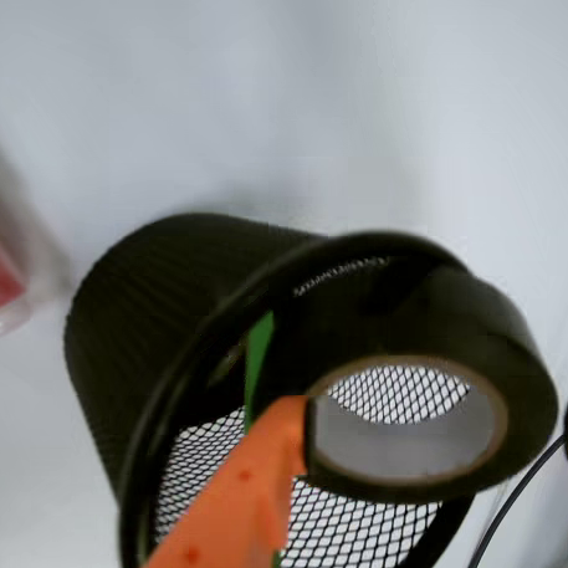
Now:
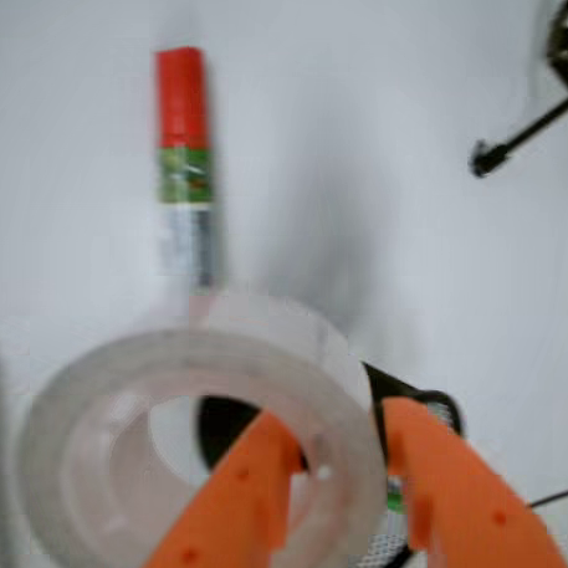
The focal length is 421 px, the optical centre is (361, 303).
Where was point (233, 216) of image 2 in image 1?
out of view
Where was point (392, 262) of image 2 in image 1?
[333, 86]
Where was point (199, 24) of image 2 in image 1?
out of view
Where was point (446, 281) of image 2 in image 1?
[442, 103]
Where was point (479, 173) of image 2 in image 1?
out of view
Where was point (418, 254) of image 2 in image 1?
[376, 63]
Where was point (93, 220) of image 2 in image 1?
out of view
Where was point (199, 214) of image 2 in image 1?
out of view
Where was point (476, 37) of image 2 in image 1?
out of view
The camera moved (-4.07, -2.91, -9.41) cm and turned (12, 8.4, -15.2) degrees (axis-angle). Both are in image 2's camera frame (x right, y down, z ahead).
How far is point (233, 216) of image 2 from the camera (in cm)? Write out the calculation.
Same point in image 1: out of view, so can't triangulate
Depth by eye ≈ 19.9 cm
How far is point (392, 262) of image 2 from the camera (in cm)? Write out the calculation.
Same point in image 1: (333, 86)
Lens distortion: small
With the camera's turn undone = (333, 86) rotated by (-12, -8.4, 15.2) degrees = (319, 178)
Shift in y = 178 − 262 = -84 px
Pixels from centre = 178 − 303 = -125 px
Depth = (focal length × move down − pixels from centre × move ahead) ÷ shift = (421 × (-2.91) − (-125) × (-9.41)) ÷ (-84) = (-1225.11 − 1176.25) ÷ (-84) = -2401.36 ÷ (-84) = 28.6 cm
